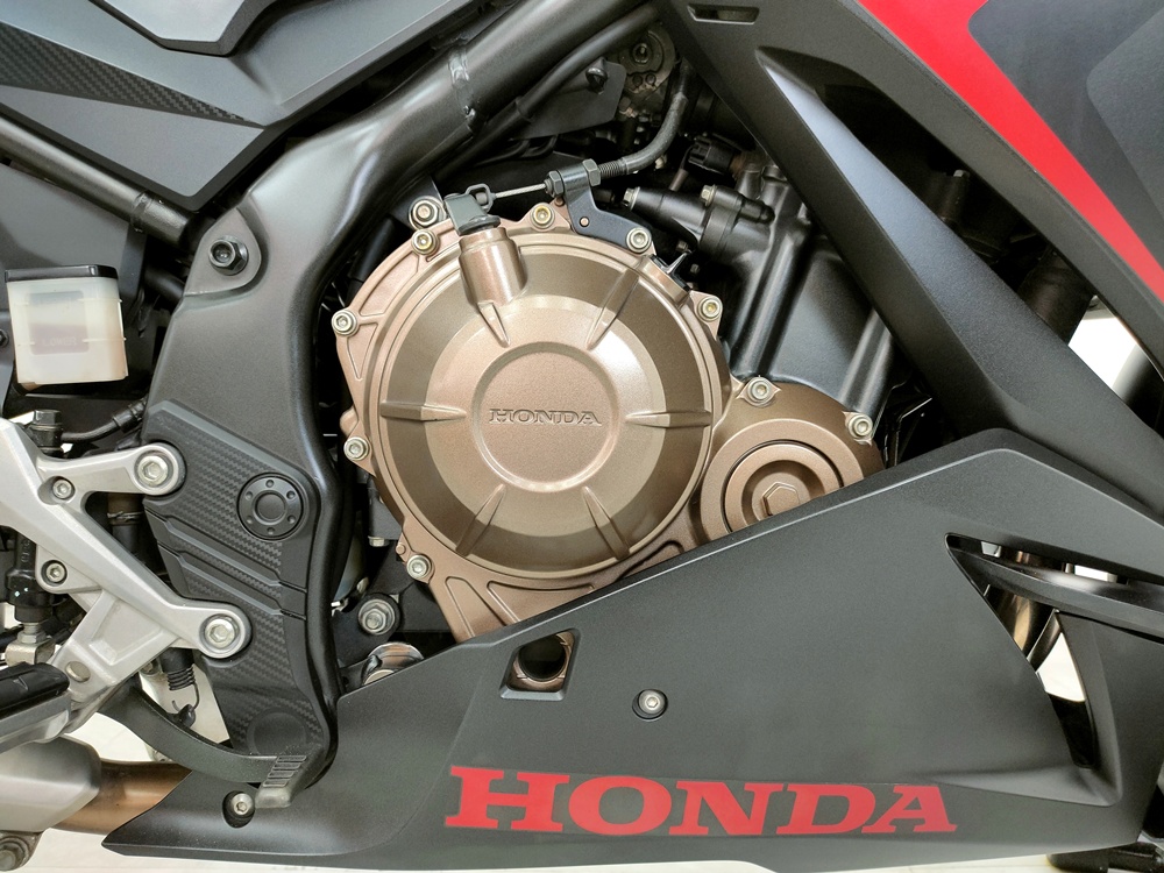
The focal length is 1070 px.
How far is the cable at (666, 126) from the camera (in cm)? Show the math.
Edge pixels: (692, 71), (602, 181)
True span ≈ 7.8 cm
Apparent span = √((692 − 602)² + (181 − 71)²) = 142 px
Depth = focal length × true span / apparent span = 1070 × 7.8 / 142 = 58.8 cm
